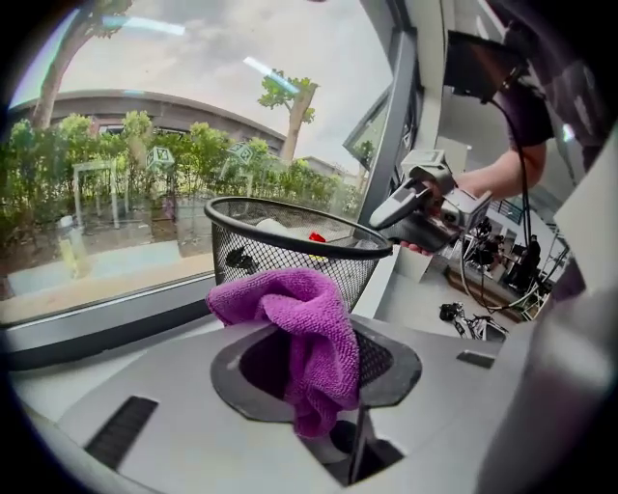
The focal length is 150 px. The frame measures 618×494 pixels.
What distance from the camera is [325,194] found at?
2.155 feet

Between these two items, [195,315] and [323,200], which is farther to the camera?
[323,200]

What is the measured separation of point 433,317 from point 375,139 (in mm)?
1386

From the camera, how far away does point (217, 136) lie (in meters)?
0.292

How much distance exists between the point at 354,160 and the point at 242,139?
0.592 meters

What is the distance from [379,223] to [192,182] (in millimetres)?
440

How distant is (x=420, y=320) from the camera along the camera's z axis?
2.826 ft

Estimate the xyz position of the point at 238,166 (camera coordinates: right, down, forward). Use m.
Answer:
(-0.207, -0.231, 0.367)

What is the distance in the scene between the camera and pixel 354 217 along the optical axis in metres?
0.907

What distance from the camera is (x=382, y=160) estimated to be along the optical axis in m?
0.758

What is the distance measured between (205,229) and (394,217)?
0.463 metres

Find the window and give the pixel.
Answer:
(145, 145)

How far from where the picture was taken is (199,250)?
365 mm

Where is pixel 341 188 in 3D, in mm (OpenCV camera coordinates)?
(161, -300, 723)

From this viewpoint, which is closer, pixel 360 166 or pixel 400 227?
pixel 400 227

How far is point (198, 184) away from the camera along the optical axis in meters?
0.312

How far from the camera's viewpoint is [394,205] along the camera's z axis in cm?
20.0

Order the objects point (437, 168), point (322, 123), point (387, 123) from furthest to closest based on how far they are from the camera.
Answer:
point (387, 123)
point (322, 123)
point (437, 168)
